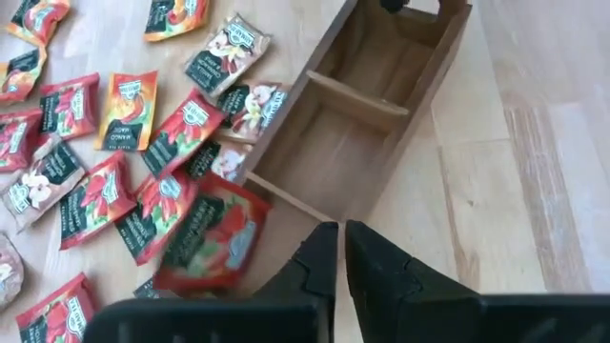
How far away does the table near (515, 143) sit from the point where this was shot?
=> around 20.5 cm
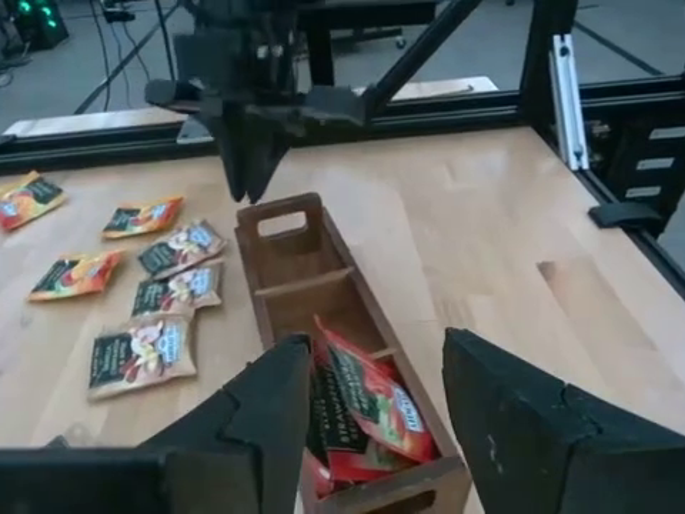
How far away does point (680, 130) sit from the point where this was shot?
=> around 59.2 cm
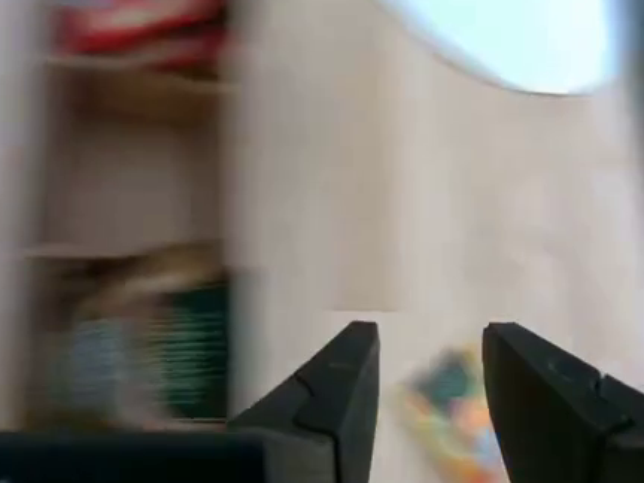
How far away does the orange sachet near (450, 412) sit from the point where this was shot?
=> around 27.5 cm
